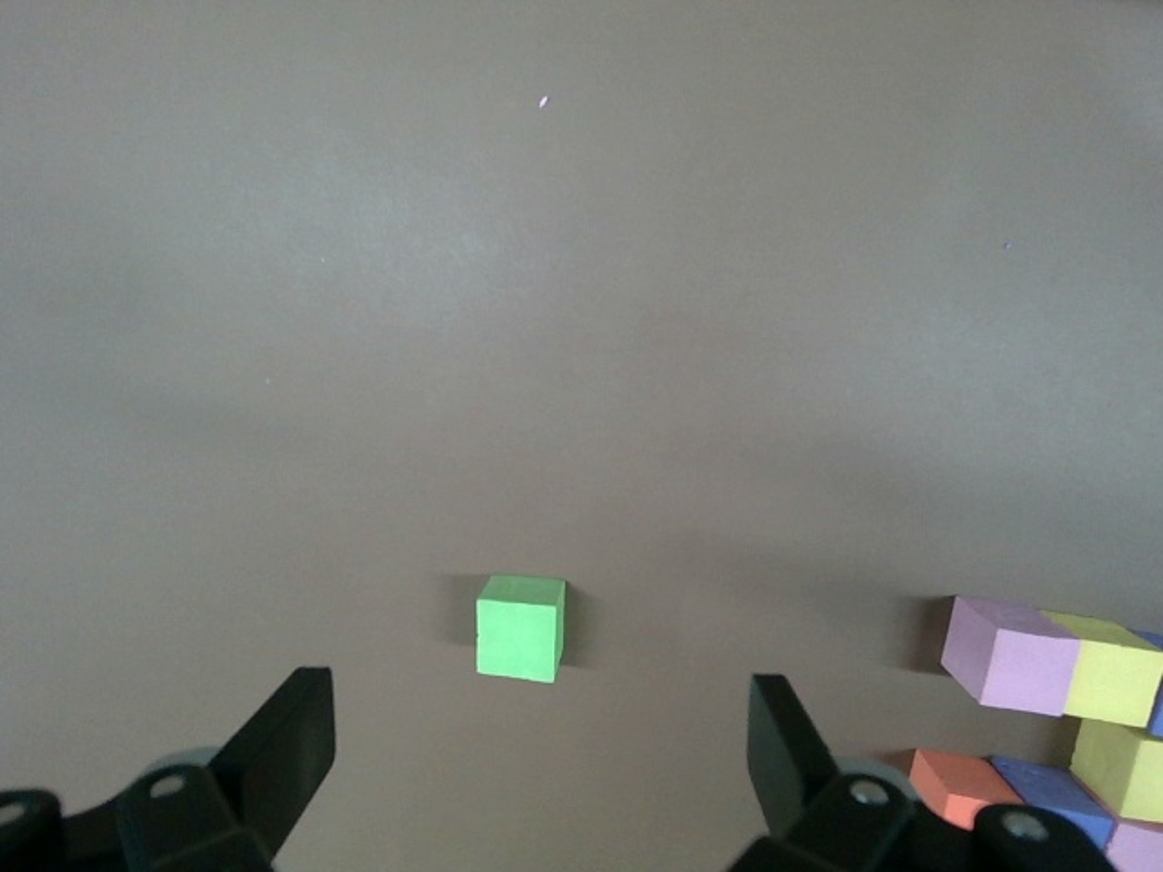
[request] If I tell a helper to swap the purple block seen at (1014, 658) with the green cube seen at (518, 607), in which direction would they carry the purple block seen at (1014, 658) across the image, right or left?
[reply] Left.
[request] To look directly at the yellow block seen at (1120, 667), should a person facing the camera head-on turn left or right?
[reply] Left.
